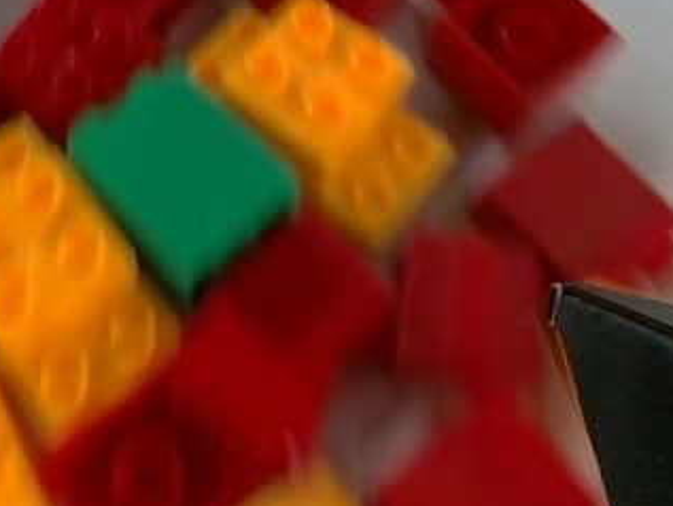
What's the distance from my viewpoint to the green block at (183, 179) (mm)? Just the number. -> 158
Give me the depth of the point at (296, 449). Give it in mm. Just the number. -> 139
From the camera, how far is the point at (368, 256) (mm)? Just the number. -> 177
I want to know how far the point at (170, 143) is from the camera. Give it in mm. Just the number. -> 161
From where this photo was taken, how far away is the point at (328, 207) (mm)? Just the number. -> 176
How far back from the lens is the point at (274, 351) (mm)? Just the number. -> 148
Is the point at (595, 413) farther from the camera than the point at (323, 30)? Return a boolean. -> False
